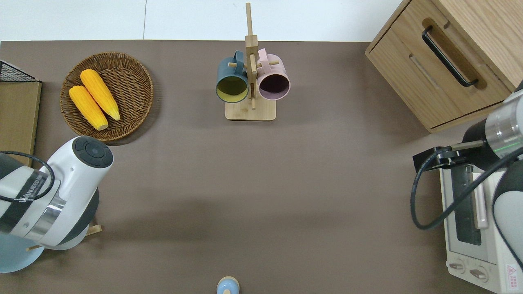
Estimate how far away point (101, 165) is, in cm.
48.0
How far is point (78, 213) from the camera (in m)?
0.447
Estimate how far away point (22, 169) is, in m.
0.419
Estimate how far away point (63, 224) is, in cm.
43.1
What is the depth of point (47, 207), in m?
0.419
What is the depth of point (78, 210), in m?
0.447
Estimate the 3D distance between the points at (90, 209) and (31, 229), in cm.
7.8
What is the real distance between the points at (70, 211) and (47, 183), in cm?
5.5
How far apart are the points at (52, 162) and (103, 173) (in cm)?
8.1
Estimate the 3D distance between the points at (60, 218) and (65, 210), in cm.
1.3
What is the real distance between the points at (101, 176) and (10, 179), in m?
0.117
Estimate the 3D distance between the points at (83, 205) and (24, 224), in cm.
7.5
